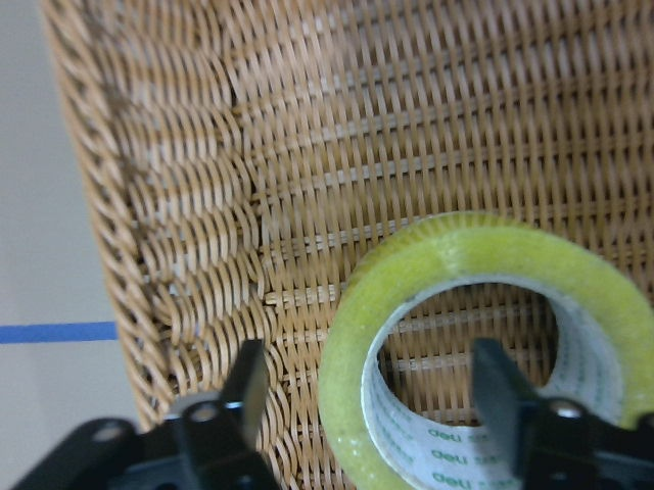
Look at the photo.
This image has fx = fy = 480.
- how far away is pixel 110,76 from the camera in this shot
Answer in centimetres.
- ~15 cm
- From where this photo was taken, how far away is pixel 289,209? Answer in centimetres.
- ~20 cm
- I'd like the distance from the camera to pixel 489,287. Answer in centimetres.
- ~19 cm
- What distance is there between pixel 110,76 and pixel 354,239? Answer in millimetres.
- ~107 mm
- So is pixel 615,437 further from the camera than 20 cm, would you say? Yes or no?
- no
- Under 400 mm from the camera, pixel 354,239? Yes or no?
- yes
